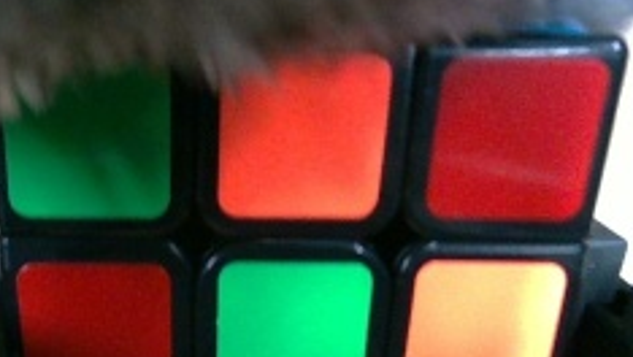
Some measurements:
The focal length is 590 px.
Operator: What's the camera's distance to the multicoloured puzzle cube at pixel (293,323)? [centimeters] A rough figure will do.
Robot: 7
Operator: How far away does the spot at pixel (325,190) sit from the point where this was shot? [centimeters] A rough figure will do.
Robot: 6
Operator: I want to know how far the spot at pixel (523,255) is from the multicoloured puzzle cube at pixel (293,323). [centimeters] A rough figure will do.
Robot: 3
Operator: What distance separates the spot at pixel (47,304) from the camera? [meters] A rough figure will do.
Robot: 0.06
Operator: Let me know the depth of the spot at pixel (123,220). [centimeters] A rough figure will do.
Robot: 6
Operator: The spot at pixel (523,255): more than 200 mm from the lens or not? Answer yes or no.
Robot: no
